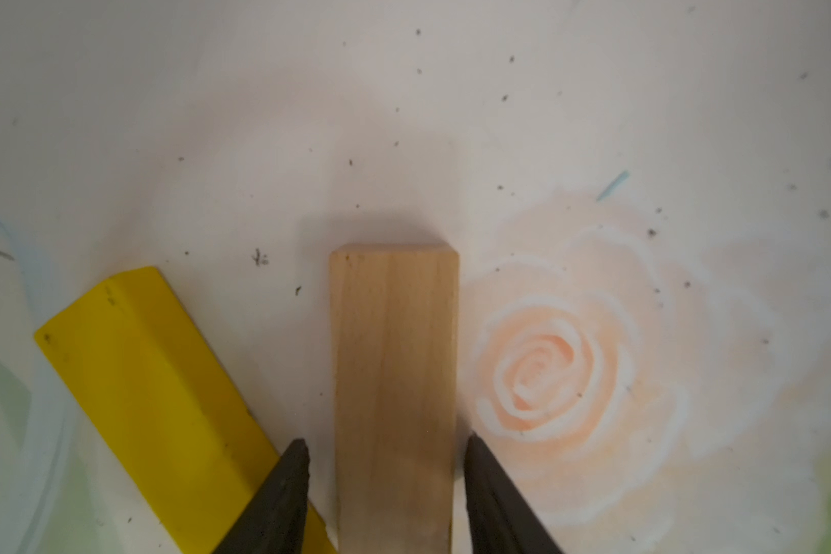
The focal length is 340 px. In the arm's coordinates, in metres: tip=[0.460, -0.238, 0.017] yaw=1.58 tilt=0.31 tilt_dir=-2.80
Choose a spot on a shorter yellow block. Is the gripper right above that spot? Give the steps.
Shorter yellow block: at (123, 346)
Where the gripper would land: (390, 459)
Offset right in the picture ≈ -0.068 m
Offset up in the picture ≈ 0.032 m
Picture right, in the arm's axes = (cos(yaw), sin(yaw)) = (cos(1.58), sin(1.58)) = (-0.009, 1.000)
Picture up, in the arm's axes = (-sin(yaw), cos(yaw)) = (-1.000, -0.009)
Move = offset right · picture right + offset up · picture up = -0.068 · (-0.009, 1.000) + 0.032 · (-1.000, -0.009) = (-0.031, -0.068) m
New position = tip + move = (0.460, -0.238) + (-0.031, -0.068) = (0.429, -0.306) m
Length of the move = √((-0.031)² + (-0.068)²) = 0.075 m
Lined up (within 0.02 m)? 0.075 ≥ 0.02, so no
